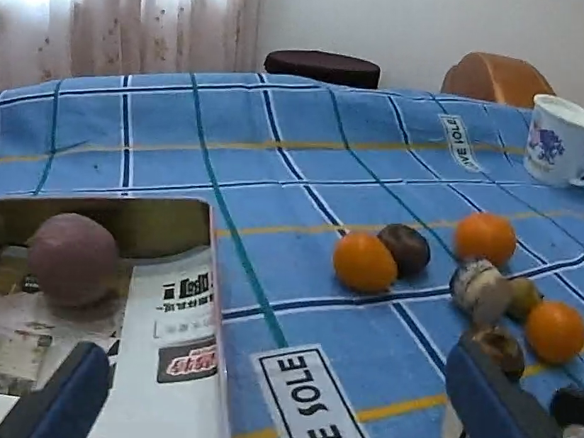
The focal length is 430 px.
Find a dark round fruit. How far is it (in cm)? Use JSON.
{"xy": [403, 242], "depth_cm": 27.5}
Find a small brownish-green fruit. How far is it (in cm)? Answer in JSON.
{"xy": [526, 296], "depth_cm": 23.7}
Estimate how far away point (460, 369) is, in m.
0.100
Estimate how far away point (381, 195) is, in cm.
38.1
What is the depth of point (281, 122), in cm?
45.7
